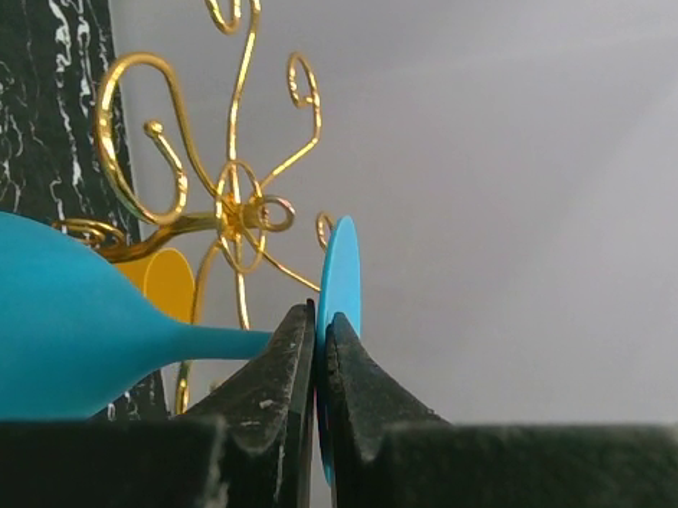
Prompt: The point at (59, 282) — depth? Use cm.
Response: 15.6 centimetres or so.

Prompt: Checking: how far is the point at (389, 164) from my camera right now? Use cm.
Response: 70.5 centimetres.

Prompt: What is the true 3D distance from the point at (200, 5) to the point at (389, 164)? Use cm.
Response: About 34.3 centimetres, straight-line.

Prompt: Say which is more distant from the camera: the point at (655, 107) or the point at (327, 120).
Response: The point at (327, 120), I'd say.

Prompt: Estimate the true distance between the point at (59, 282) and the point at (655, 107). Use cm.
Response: It's about 65.6 centimetres.

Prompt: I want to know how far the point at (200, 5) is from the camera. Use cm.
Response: Roughly 75.6 centimetres.

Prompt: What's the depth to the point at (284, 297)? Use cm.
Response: Roughly 76.0 centimetres from the viewpoint.

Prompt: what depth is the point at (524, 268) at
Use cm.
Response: Depth: 67.3 centimetres.

